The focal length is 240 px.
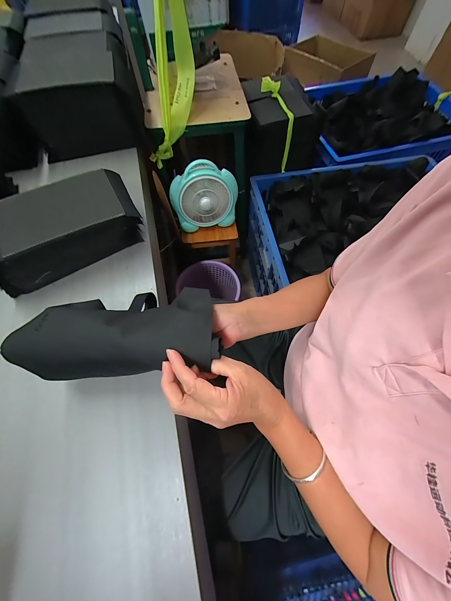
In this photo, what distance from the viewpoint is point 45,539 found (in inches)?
13.01

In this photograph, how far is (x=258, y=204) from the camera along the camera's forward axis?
98.1cm

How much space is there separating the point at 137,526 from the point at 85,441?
0.15 metres

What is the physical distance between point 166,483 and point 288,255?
695 mm

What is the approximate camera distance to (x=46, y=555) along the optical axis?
0.32 metres

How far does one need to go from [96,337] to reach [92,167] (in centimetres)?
59.0

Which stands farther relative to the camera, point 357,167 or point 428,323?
point 357,167

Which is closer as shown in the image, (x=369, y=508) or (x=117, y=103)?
(x=369, y=508)

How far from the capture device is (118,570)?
12.46 inches

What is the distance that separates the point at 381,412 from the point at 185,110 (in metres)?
0.87

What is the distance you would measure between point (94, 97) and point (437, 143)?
140.6 centimetres

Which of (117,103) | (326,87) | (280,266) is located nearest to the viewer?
(117,103)

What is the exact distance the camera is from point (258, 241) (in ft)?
3.61

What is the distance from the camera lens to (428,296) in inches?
8.03

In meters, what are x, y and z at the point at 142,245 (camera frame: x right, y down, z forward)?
(-0.190, -0.127, 0.546)

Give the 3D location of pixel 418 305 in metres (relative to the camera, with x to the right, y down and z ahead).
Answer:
(0.171, 0.005, 0.211)

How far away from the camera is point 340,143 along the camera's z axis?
3.578 ft

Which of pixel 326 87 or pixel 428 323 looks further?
pixel 326 87

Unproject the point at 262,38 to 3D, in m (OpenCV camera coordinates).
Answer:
(0.202, -1.448, 1.314)

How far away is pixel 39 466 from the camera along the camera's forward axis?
0.37 meters

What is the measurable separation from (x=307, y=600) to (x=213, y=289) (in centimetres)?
101.0

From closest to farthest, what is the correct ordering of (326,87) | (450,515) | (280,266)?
(450,515) → (280,266) → (326,87)

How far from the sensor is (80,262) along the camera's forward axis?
50.7 cm
